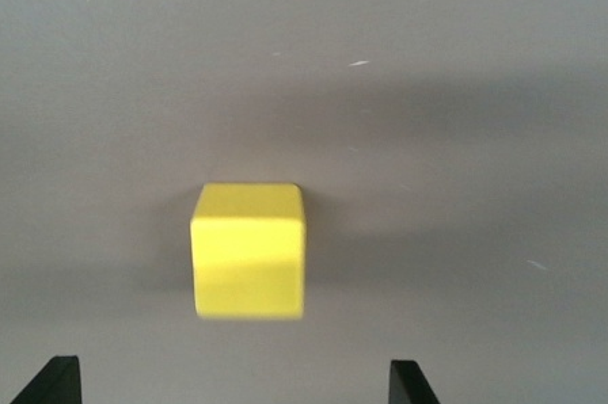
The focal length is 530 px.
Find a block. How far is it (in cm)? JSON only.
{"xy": [247, 248], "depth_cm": 22.6}
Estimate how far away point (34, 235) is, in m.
0.278
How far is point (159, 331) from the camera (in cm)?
29.7
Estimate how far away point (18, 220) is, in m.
0.275
